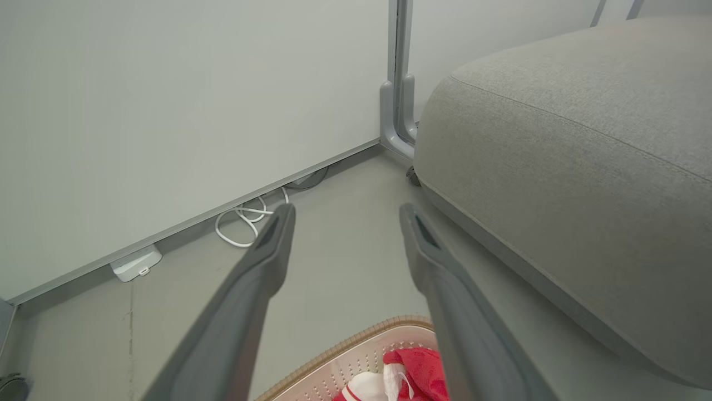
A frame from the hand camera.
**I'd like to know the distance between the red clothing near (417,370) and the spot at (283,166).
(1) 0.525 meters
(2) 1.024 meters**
1

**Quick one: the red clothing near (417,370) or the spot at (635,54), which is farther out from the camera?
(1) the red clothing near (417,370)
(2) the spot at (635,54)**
2

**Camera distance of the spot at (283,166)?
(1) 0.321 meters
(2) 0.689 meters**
2

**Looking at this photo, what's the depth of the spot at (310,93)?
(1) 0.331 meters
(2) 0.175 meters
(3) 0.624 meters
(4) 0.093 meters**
3

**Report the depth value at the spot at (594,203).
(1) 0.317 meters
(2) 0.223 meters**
1

